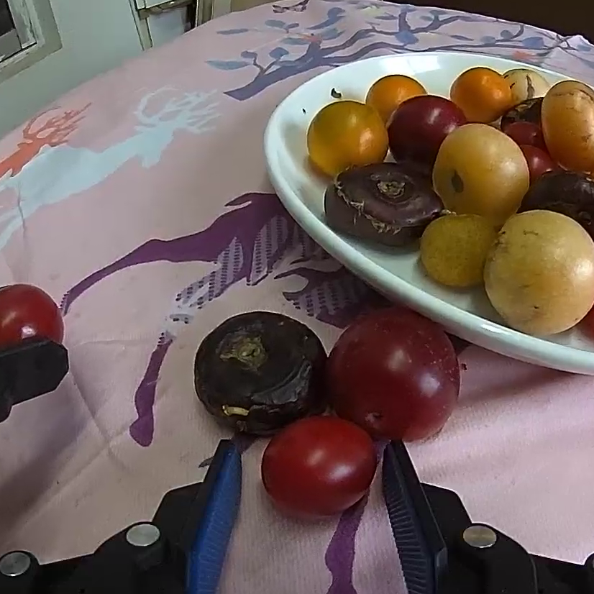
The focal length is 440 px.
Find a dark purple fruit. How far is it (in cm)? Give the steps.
Position in the image: (260, 367)
Edges: (194, 373), (324, 373)
Apparent size = 324 - 194 = 130 px
Real size ≈ 4.0 cm
Depth = focal length · real size / apparent size = 440 · 4.0 / 130 = 13.5 cm
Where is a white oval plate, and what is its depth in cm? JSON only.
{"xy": [532, 348], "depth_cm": 10.9}
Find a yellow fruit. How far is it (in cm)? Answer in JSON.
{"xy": [456, 244], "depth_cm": 14.5}
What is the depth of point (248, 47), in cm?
38.6
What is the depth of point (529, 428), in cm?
13.2
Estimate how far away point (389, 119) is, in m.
0.189
